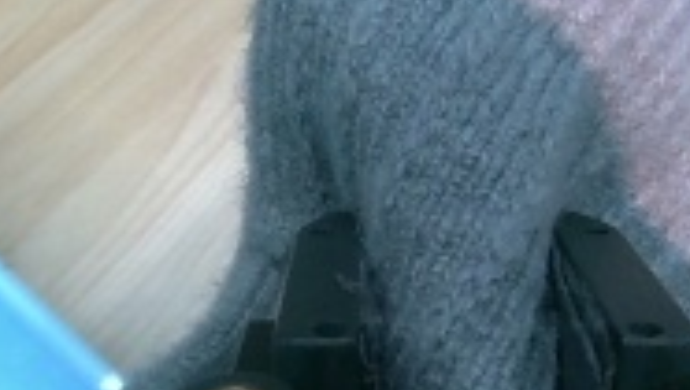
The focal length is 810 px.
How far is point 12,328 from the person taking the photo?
27.3 centimetres

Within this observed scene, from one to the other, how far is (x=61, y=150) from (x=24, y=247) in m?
0.039

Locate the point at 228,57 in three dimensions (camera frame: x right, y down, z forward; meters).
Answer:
(-0.044, -0.051, 0.316)

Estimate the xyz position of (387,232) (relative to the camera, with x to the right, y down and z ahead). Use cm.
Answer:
(0.5, 0.5, 9.5)

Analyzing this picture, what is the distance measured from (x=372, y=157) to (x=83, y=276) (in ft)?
0.677

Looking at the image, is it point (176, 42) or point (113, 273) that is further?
point (176, 42)

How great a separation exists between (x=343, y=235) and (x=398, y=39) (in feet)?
0.080

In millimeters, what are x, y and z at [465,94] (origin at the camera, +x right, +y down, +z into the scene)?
(14, -11, 95)

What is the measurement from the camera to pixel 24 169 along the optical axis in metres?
0.301

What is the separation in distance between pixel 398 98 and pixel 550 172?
2.0cm

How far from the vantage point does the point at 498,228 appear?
9.3 cm

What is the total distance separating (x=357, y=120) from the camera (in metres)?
0.100

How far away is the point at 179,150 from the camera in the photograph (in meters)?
0.299

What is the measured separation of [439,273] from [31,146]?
0.249m

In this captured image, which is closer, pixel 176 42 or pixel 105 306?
pixel 105 306

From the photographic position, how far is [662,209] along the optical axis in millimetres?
109

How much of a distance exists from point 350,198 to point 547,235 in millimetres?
25

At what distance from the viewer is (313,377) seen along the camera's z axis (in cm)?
7.8

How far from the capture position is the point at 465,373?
3.51 inches

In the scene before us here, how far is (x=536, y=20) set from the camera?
97 mm
